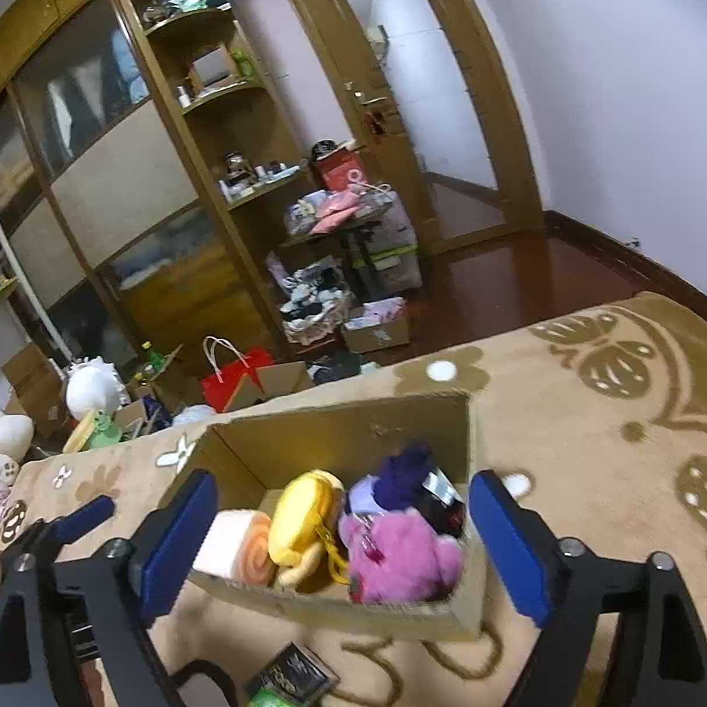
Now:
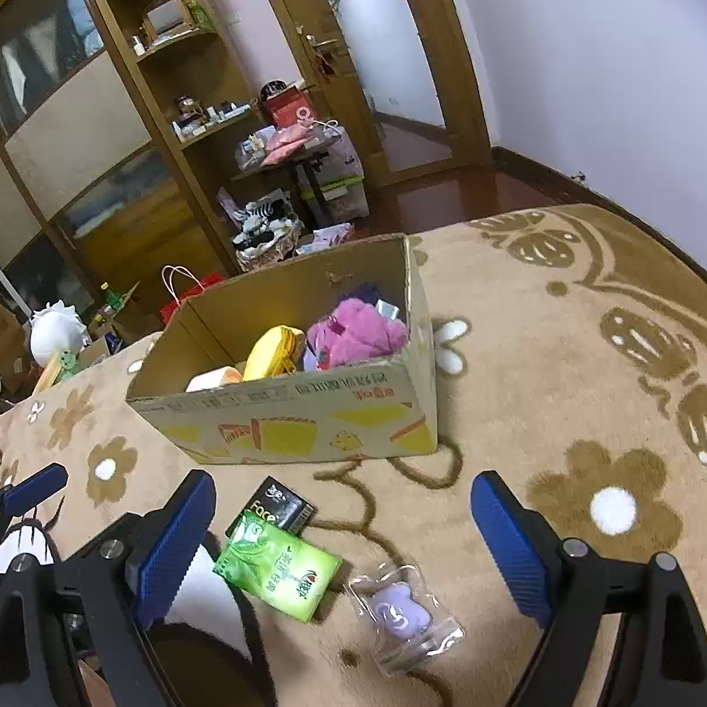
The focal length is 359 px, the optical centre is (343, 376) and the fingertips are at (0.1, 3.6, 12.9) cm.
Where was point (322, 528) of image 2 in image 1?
[343, 699]
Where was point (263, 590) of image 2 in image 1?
out of view
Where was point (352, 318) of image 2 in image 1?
[395, 546]
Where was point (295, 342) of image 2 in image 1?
[331, 504]
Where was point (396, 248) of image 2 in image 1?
[458, 412]
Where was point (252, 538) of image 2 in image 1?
out of view
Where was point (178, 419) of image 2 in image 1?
[196, 577]
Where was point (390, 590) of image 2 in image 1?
out of view
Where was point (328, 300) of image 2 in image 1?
[374, 451]
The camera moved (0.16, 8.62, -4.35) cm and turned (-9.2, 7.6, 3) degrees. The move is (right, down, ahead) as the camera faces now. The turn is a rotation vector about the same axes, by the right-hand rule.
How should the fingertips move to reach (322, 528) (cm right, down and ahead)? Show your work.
In image 1: (343, 699)
Lens distortion: too large to triangulate
Depth: about 25.6 cm
Right of the camera: about -1.6 cm
Down from the camera: about 11.6 cm
From the fingertips = (right, down, depth) - fingertips = (-1.6, 11.6, 25.6) - (0.1, 3.6, 12.9) = (-1.7, 8.0, 12.7) cm
Between the fingers? no
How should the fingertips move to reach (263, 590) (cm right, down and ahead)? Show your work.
In image 1: out of view, so can't triangulate
Depth: about 19.9 cm
Right of the camera: about -5.2 cm
Down from the camera: about 13.9 cm
From the fingertips = (right, down, depth) - fingertips = (-5.2, 13.9, 19.9) - (0.1, 3.6, 12.9) = (-5.3, 10.3, 7.0) cm
Between the fingers? no
